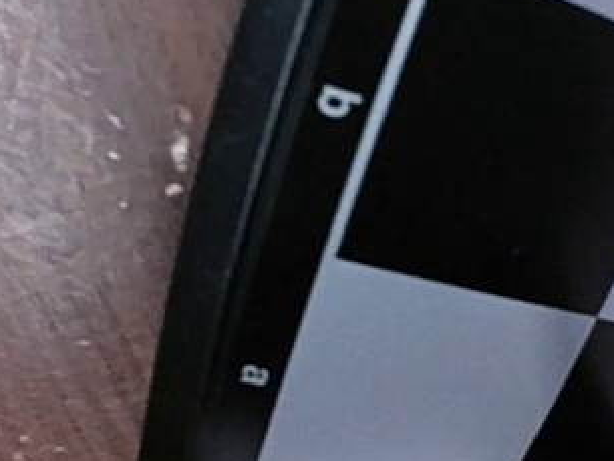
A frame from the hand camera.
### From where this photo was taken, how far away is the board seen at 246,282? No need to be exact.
8 centimeters

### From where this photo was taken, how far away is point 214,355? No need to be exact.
8 centimeters

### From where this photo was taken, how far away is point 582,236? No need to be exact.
8 centimeters

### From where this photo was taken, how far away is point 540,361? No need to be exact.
9 centimeters

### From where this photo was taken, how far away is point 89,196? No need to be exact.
8 centimeters

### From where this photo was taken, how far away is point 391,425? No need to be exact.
9 centimeters

